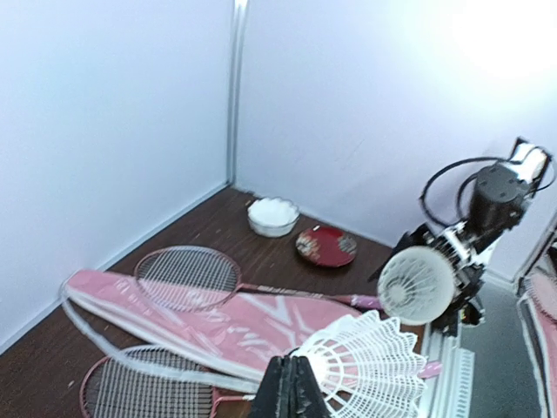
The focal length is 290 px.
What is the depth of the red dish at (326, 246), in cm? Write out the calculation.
Real size ≈ 15.9 cm
Opposite edges: (296, 242), (356, 252)
Apparent size = √((356 - 296)² + (252 - 242)²) = 61 px
Depth = focal length × real size / apparent size = 290 × 15.9 / 61 = 75.6 cm
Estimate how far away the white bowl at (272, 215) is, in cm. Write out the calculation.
Real size ≈ 13.7 cm
Opposite edges: (247, 217), (298, 217)
Apparent size = 298 - 247 = 51 px
Depth = focal length × real size / apparent size = 290 × 13.7 / 51 = 77.9 cm
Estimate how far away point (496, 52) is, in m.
0.490
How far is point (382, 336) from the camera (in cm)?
9.6
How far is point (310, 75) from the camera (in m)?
0.748
